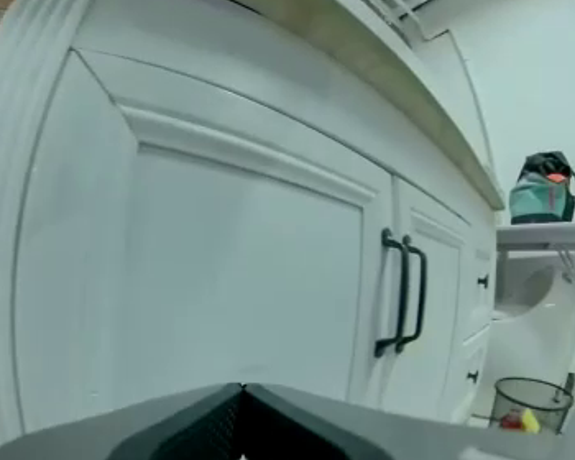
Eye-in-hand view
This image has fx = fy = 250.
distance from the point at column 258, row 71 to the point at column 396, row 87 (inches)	7.0
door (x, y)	column 196, row 257
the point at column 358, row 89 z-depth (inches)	9.5
